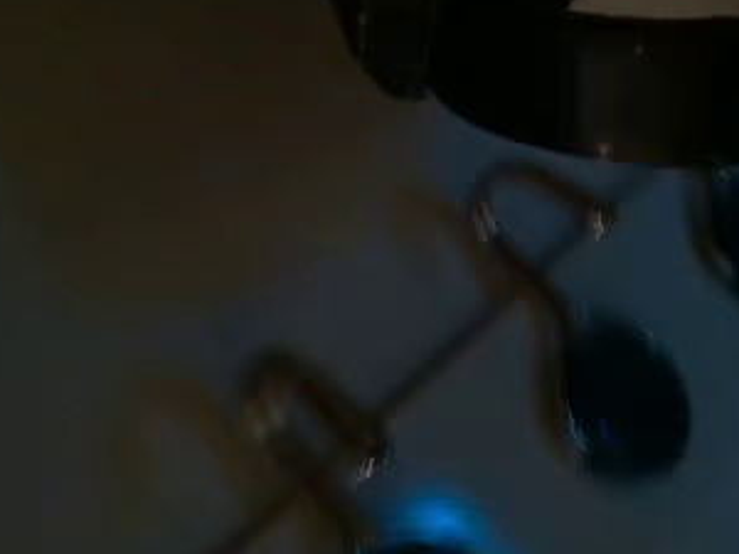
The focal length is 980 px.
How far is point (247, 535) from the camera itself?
114mm

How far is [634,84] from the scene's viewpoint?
81mm

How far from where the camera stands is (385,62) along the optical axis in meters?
0.093

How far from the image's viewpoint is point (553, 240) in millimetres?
147

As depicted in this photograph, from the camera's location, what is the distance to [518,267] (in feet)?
0.466

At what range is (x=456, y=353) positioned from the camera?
133 millimetres

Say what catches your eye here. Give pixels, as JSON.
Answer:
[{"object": "dark ring", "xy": [688, 43]}]

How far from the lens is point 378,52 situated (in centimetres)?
9.1

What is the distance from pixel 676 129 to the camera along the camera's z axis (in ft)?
0.270
